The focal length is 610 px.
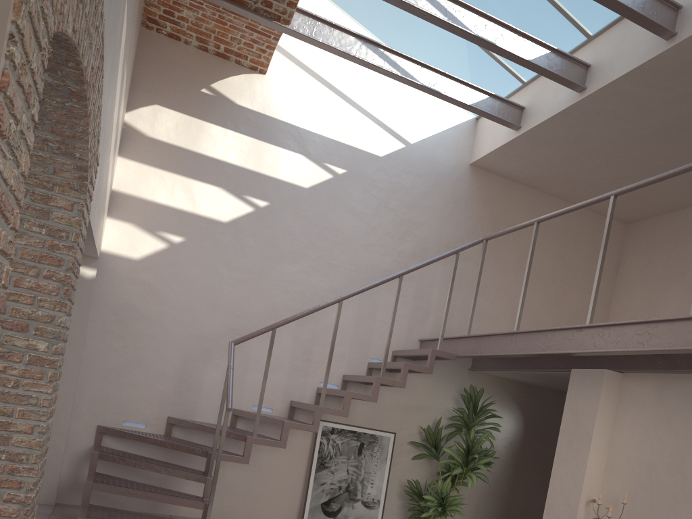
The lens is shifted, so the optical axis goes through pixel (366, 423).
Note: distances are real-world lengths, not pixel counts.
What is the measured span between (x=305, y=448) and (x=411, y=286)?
6.92ft

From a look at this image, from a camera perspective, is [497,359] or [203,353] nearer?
[203,353]

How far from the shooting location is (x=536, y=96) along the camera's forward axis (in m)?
5.79

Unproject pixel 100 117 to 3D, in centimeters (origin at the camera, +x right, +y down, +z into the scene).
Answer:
(-146, -168, 336)

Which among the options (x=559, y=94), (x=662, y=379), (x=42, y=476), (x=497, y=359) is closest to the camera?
(x=42, y=476)

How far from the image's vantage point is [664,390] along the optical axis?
452 centimetres

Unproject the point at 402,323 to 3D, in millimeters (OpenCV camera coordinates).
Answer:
(390, -1090, 6690)

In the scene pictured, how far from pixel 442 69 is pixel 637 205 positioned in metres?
2.72

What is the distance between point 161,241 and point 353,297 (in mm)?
1952

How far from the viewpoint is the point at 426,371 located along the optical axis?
19.1 feet

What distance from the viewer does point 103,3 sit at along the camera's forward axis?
2678mm

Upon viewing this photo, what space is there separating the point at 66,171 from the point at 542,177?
521 cm

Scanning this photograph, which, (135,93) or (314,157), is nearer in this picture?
(135,93)

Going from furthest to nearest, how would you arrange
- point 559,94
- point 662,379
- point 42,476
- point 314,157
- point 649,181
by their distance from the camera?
point 314,157, point 559,94, point 662,379, point 649,181, point 42,476

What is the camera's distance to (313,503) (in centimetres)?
631

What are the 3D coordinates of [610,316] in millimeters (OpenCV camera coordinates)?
(3069, -1341, 7710)

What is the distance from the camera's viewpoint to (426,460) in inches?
273

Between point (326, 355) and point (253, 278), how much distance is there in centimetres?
107

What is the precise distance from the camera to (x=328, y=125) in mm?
6201

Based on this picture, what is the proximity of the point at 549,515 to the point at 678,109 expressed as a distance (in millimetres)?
3514

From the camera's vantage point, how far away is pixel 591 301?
4358 millimetres

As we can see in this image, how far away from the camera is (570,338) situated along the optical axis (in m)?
4.50

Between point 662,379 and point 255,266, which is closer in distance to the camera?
point 662,379
